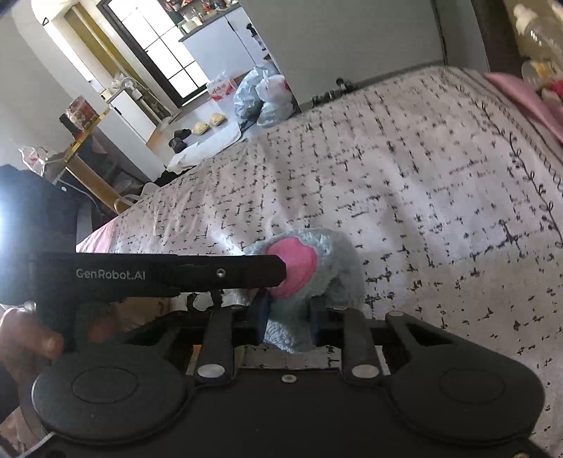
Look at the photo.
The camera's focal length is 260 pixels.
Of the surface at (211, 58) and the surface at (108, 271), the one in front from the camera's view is the surface at (108, 271).
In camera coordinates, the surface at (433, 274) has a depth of 213 mm.
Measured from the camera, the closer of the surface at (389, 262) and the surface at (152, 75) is the surface at (389, 262).
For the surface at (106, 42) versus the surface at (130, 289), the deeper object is the surface at (106, 42).
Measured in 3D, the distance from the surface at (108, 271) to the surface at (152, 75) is 3464 mm.
